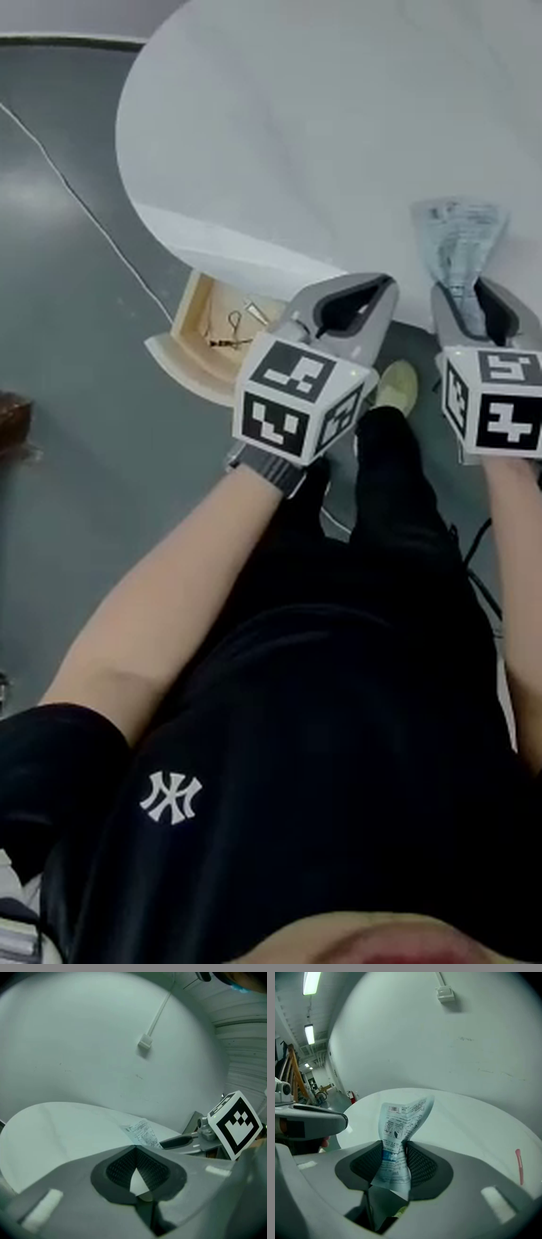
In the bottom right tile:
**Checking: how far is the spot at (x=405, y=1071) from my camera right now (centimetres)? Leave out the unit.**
58.4

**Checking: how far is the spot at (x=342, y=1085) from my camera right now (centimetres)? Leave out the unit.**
207.5

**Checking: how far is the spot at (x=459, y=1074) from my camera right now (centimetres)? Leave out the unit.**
39.5

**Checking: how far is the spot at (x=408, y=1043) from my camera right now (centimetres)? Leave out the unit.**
45.2

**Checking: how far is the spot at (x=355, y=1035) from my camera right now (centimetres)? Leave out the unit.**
66.0

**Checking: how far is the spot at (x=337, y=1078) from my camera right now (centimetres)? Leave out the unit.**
231.3

